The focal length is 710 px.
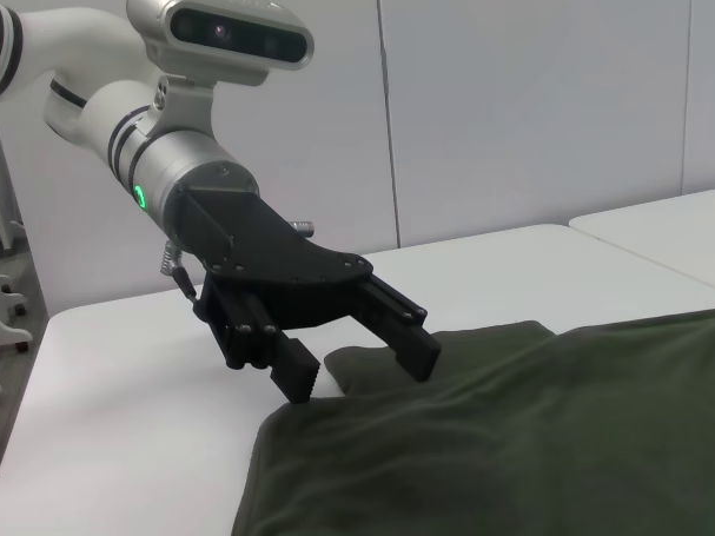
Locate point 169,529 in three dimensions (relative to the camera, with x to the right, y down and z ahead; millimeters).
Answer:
(-106, 147, 403)

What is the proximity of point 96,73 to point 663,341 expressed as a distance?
1.447 ft

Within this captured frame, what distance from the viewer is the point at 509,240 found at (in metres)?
0.841

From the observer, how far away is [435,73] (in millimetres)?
806

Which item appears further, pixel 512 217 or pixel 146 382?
pixel 512 217

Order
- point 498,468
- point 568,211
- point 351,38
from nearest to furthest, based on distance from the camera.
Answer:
point 498,468, point 351,38, point 568,211

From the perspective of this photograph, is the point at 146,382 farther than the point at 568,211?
No

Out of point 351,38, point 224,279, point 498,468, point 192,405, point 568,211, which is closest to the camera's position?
point 224,279

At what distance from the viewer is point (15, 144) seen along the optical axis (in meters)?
0.715

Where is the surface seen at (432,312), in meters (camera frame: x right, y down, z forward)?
(0.070, 0.042, 0.660)

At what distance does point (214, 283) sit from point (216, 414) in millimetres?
203

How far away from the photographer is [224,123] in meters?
0.763

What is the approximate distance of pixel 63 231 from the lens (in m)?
0.756

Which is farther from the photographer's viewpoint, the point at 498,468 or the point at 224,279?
the point at 498,468

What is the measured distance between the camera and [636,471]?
0.396 m

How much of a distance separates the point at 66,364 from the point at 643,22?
2.419ft

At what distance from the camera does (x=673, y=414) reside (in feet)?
1.465

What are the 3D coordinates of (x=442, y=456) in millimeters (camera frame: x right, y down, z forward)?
(50, 111, 421)

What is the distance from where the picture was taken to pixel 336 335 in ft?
2.081

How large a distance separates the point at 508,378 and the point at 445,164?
402 mm

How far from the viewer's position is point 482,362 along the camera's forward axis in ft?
1.763

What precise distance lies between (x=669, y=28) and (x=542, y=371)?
568mm

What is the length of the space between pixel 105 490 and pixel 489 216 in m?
0.581
